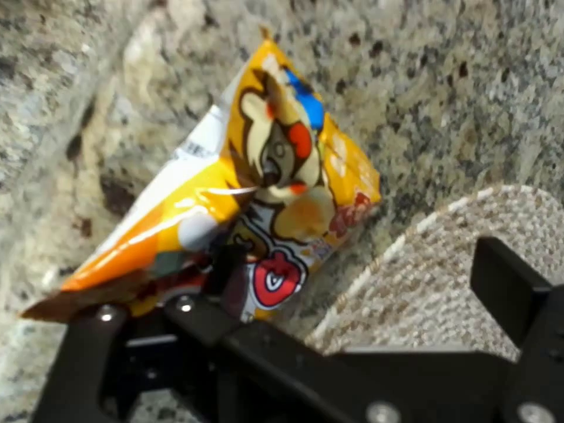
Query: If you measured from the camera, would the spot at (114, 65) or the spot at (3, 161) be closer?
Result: spot at (114, 65)
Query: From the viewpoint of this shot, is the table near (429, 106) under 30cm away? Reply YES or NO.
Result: YES
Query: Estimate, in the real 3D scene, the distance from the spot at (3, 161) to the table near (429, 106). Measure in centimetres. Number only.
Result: 21.0
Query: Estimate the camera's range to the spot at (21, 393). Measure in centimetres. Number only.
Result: 13.3
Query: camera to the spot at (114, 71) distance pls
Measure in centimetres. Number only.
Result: 13.1
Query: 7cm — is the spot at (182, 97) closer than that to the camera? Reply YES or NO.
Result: NO
